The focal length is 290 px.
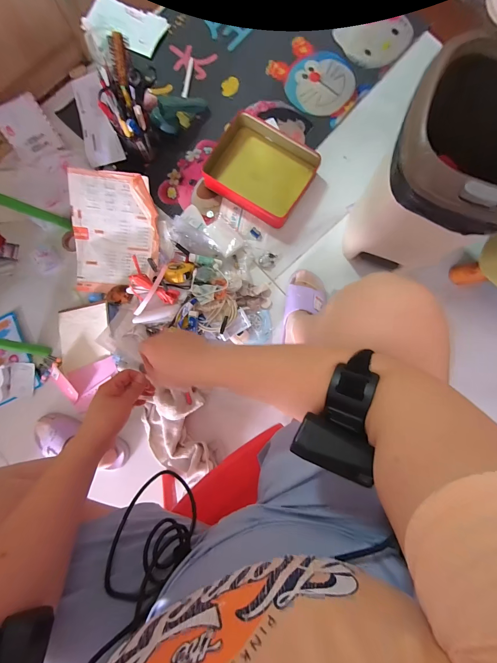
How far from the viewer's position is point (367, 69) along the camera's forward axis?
2.569 ft

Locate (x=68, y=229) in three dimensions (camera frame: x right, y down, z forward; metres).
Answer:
(-0.466, -0.265, 0.740)

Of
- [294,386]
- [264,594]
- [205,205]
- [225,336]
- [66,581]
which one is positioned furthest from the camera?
[205,205]

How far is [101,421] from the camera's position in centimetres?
34.6

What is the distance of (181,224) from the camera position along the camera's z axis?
2.321ft

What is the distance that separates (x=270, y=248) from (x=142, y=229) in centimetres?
33.6

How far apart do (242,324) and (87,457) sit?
1.424ft

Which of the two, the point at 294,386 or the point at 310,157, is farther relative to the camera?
the point at 310,157

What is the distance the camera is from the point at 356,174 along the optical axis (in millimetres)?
753

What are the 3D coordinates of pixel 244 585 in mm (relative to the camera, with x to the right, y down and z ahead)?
(-3, 170, 191)

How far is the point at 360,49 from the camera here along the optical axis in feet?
2.605

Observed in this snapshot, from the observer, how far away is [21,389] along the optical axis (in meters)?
0.748

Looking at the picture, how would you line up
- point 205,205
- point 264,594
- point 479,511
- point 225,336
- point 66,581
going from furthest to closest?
point 205,205 > point 225,336 > point 66,581 > point 264,594 > point 479,511

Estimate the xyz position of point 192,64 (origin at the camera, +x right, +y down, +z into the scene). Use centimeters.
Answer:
(-15.4, -73.8, 79.0)

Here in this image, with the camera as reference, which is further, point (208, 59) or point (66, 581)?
point (208, 59)

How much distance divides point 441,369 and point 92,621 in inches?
18.08

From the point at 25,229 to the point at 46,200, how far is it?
0.100m

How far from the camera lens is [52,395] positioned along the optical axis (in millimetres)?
745

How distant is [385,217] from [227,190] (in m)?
0.386

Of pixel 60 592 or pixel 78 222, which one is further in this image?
pixel 78 222

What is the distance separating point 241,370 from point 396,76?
37.41 inches

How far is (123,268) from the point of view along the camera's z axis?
724mm

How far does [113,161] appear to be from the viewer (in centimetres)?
74.7
